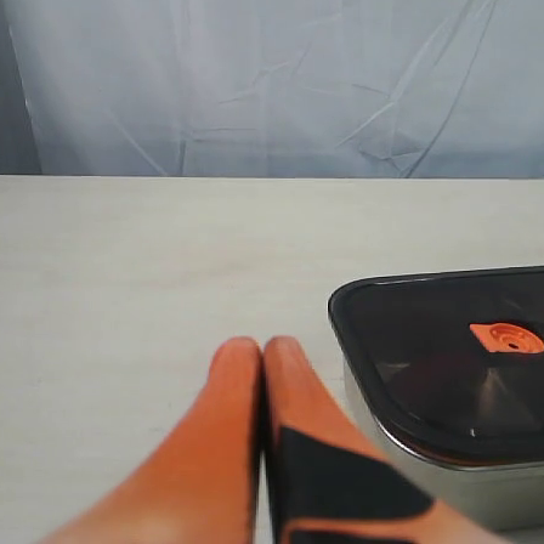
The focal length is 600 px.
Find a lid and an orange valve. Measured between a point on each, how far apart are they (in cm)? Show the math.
Lid: pixel (508, 364), depth: about 29.9 cm
Orange valve: pixel (508, 338), depth: about 31.9 cm
Difference in the image plane: about 1.3 cm
Depth difference = 31.9 - 29.9 = 2.0 cm
Total distance = sqrt(difference in the image plane^2 + depth difference^2) = sqrt(1.3^2 + 2.0^2) = 2.4 cm
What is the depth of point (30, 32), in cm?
71.3
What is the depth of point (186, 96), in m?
0.726
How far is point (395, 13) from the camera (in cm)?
66.6
